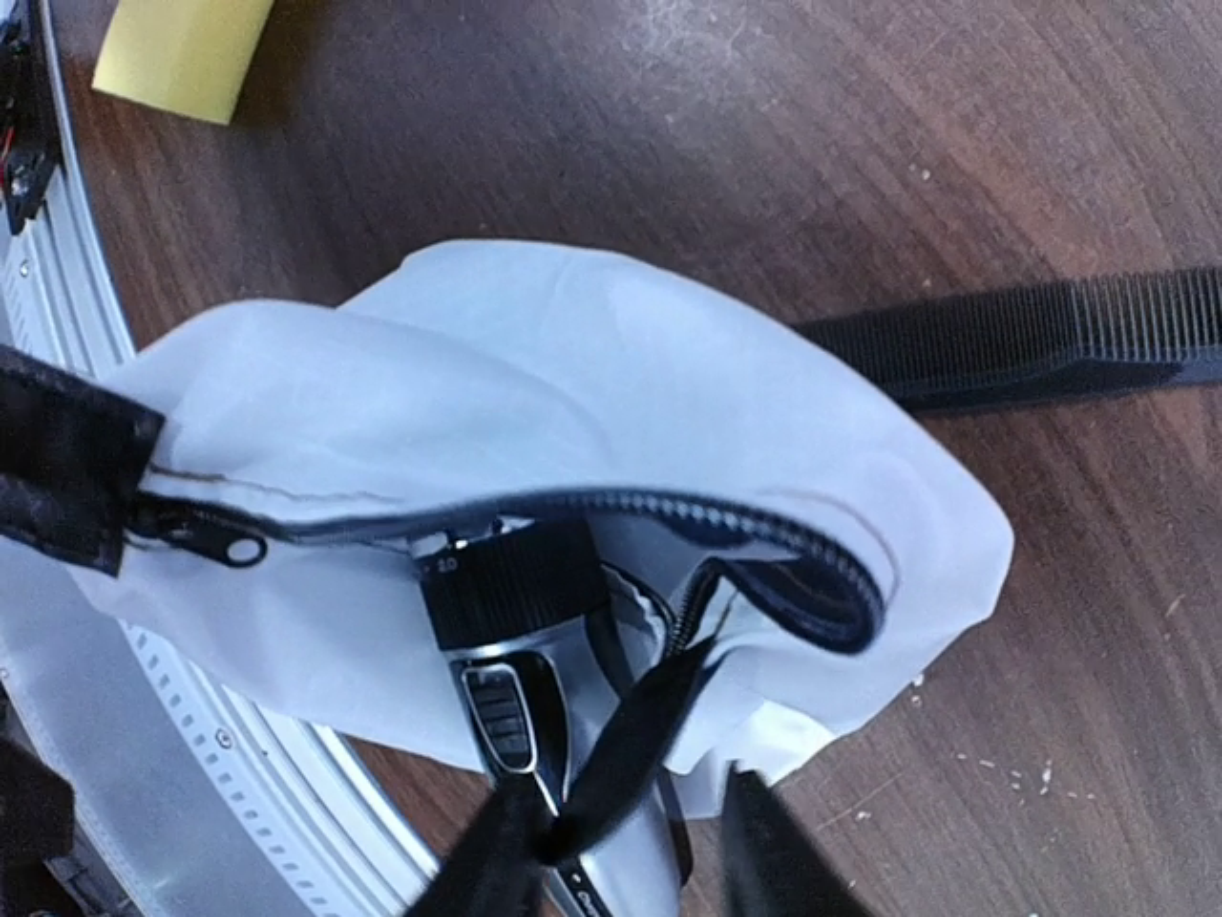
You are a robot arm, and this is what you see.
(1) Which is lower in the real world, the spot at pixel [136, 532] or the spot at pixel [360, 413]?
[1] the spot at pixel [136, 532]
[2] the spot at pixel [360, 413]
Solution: 2
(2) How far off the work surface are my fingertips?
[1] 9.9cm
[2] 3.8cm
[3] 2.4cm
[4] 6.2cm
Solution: 4
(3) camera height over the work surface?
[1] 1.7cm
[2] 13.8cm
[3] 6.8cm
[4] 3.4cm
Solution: 2
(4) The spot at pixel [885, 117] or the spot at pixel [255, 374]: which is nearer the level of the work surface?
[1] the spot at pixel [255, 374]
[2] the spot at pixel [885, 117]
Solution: 2
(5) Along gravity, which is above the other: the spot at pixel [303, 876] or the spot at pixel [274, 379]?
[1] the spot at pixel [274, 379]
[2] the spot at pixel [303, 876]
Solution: 1
